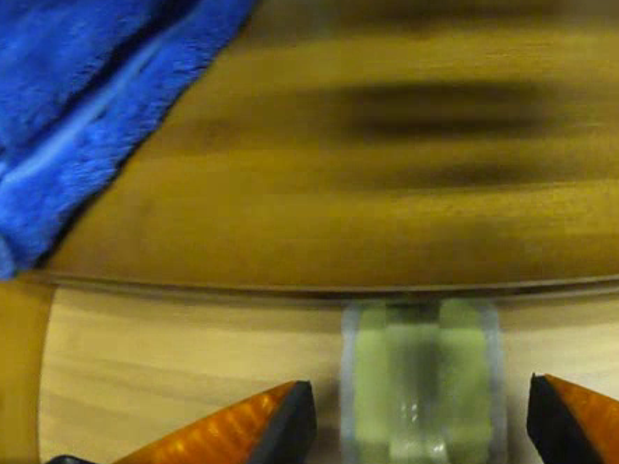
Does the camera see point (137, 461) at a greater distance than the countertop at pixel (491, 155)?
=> no
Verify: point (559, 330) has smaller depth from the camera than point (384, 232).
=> no
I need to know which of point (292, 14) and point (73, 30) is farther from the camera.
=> point (292, 14)
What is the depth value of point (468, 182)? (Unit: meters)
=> about 0.120 meters
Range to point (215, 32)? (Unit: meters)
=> about 0.178 meters
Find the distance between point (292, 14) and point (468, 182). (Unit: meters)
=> about 0.134 meters
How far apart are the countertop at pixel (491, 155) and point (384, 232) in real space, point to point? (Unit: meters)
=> about 0.041 meters
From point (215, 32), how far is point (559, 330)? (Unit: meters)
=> about 0.220 meters
